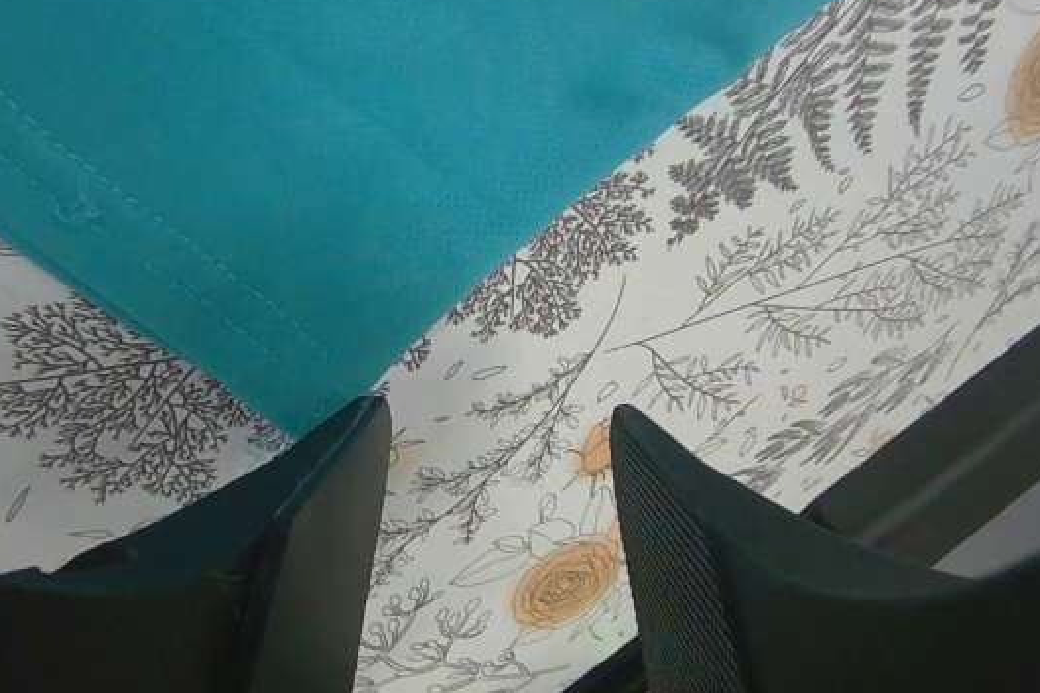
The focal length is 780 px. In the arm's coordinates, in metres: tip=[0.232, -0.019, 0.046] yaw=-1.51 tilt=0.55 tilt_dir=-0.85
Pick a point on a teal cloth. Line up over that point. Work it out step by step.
Teal cloth: at (268, 91)
Going straight down, the gripper lands at: (432, 335)
Gap right in the image ≈ -0.028 m
Gap up in the image ≈ 0.058 m
Image right, in the arm's axes = (cos(yaw), sin(yaw)) = (cos(-1.51), sin(-1.51)) = (0.061, -0.998)
Image up, in the arm's axes = (-sin(yaw), cos(yaw)) = (0.998, 0.061)
Move = gap right × image right + gap up × image up = -0.028 × (0.061, -0.998) + 0.058 × (0.998, 0.061) = (0.056, 0.031) m
Goal = tip + move = (0.232, -0.019) + (0.056, 0.031) = (0.288, 0.012) m
Distance to move = √(0.056² + 0.031²) = 0.064 m
Lined up before the move (within 0.02 m)? 0.064 ≥ 0.02, so no
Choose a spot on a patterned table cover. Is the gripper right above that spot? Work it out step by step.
Patterned table cover: at (842, 237)
Going straight down, the gripper lands at: (432, 335)
Gap right in the image ≈ 0.127 m
Gap up in the image ≈ -0.002 m
Image right, in the arm's axes = (cos(yaw), sin(yaw)) = (cos(-1.51), sin(-1.51)) = (0.061, -0.998)
Image up, in the arm's axes = (-sin(yaw), cos(yaw)) = (0.998, 0.061)
Move = gap right × image right + gap up × image up = 0.127 × (0.061, -0.998) + (-0.002) × (0.998, 0.061) = (0.006, -0.127) m
Goal = tip + move = (0.232, -0.019) + (0.006, -0.127) = (0.238, -0.146) m
Distance to move = √(0.006² + (-0.127)²) = 0.127 m
Lined up (within 0.02 m)? 0.127 ≥ 0.02, so no
